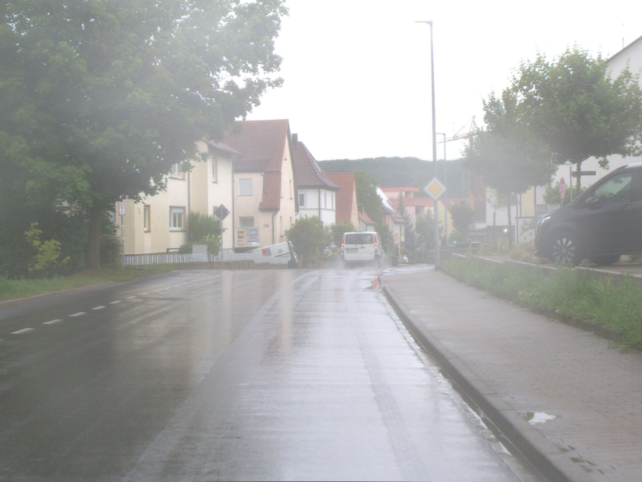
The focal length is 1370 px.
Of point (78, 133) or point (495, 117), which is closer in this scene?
point (78, 133)

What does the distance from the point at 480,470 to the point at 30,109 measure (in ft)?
102

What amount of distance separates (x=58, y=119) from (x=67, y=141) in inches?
29.4

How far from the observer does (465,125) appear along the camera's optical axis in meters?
45.1

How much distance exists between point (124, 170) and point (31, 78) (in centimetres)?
462

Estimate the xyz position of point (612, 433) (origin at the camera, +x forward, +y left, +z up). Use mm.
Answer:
(9409, -1988, -1302)

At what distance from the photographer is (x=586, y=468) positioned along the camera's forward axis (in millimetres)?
8227

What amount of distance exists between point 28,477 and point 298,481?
1.60m

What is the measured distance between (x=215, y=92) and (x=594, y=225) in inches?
775

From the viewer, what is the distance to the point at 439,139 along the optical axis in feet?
148

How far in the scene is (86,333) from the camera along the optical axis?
40.5m

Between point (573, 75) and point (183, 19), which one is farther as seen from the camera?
point (183, 19)

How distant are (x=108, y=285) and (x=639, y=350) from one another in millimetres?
21312

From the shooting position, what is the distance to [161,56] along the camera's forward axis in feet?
136

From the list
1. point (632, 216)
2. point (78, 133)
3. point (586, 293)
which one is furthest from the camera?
point (78, 133)

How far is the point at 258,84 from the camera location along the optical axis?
44828 millimetres

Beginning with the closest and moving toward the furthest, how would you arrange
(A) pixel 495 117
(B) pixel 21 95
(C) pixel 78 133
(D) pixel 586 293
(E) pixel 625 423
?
(E) pixel 625 423 → (D) pixel 586 293 → (B) pixel 21 95 → (C) pixel 78 133 → (A) pixel 495 117

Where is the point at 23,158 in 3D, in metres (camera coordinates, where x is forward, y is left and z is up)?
(38.15, 8.28, 2.26)

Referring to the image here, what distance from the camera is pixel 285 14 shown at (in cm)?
4344

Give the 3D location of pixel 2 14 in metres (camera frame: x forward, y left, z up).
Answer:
(40.89, 9.50, 6.71)

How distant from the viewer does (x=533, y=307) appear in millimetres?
22856

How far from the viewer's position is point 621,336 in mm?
15383
